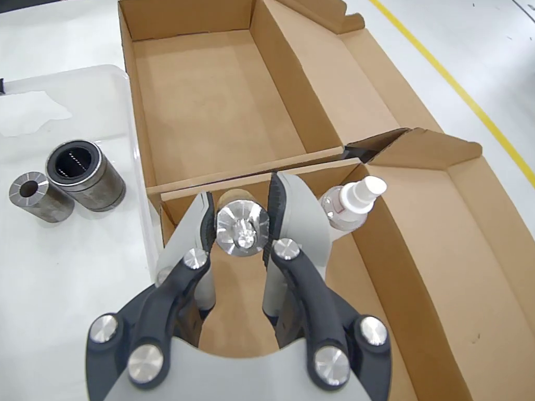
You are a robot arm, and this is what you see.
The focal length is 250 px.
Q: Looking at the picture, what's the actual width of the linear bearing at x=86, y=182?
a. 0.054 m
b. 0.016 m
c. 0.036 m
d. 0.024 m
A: a. 0.054 m
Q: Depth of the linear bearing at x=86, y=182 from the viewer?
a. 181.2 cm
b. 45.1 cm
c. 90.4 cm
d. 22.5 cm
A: d. 22.5 cm
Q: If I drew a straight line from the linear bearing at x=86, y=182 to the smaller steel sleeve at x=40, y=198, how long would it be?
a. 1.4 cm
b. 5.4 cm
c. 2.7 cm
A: b. 5.4 cm
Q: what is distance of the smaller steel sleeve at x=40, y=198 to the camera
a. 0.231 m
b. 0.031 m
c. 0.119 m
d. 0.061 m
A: a. 0.231 m
